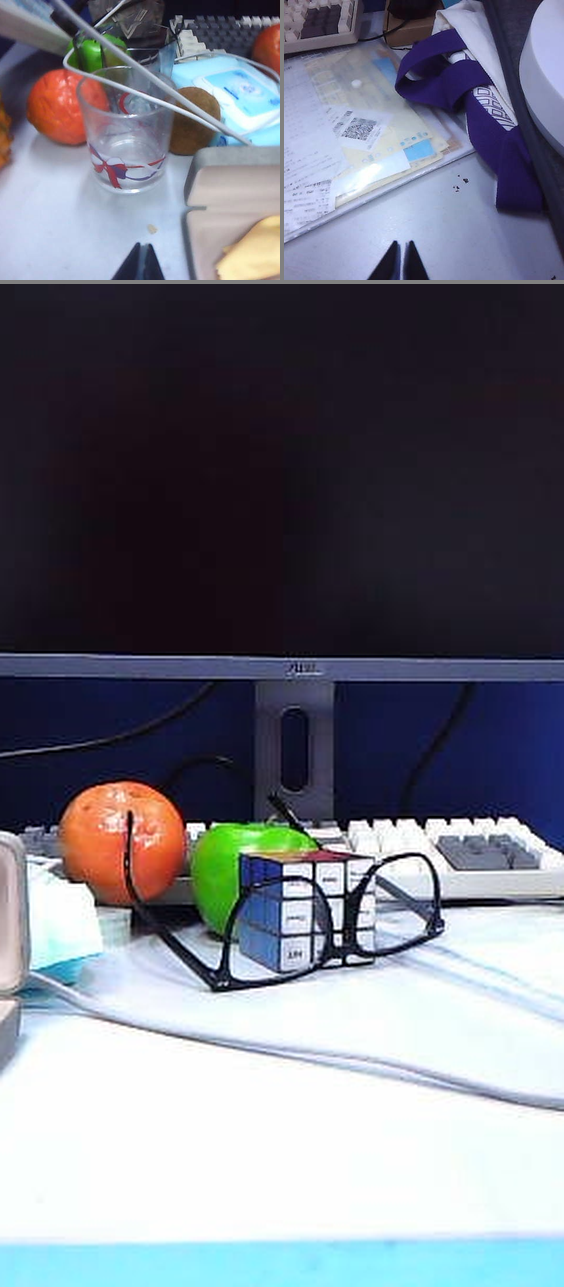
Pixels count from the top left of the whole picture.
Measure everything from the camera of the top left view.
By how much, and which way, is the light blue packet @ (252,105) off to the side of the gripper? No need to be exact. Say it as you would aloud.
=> Right: ten centimetres
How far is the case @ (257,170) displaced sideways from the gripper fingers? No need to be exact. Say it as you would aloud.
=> Right: seven centimetres
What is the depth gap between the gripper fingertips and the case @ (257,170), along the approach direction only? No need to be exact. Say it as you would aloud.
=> Eight centimetres
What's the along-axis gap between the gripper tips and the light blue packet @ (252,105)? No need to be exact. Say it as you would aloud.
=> Twenty-one centimetres
